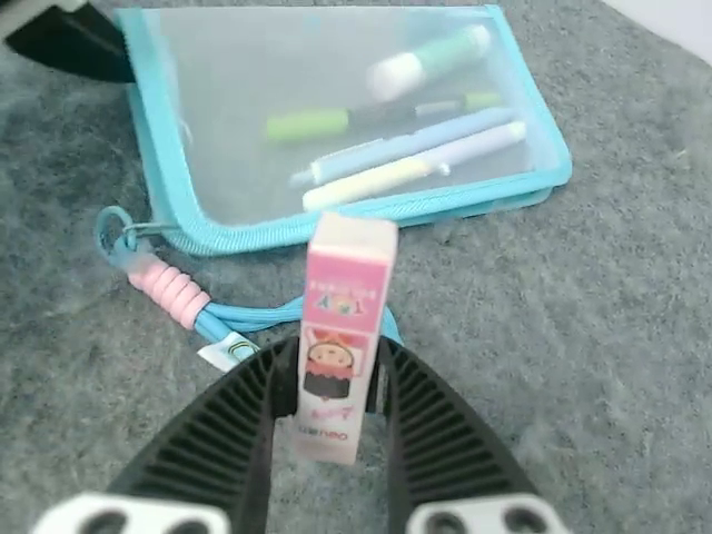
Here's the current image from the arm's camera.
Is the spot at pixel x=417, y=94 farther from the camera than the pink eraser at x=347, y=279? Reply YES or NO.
YES.
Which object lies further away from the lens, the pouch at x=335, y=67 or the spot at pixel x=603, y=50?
The spot at pixel x=603, y=50.
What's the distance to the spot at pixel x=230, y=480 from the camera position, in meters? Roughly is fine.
About 0.08m.
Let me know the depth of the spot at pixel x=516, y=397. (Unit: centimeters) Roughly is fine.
About 22cm.
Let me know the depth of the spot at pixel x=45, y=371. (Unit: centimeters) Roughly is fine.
About 18cm.
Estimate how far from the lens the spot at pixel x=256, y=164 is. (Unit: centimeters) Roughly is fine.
About 23cm.
